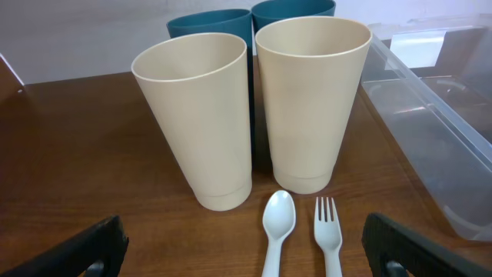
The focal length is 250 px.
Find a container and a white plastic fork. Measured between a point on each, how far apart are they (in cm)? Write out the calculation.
Container: at (423, 43), depth ≈ 39.5 cm
White plastic fork: at (327, 226), depth ≈ 24.5 cm
Offset across the image ≈ 31.3 cm
Depth offset = 39.5 - 24.5 = 15.0 cm
Total distance = √(offset across the image² + depth offset²) = √(31.3² + 15.0²) = 34.7 cm
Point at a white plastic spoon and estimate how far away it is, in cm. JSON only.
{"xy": [279, 215], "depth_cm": 25.7}
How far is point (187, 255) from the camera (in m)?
0.244
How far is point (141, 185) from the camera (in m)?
0.320
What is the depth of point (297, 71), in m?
0.180
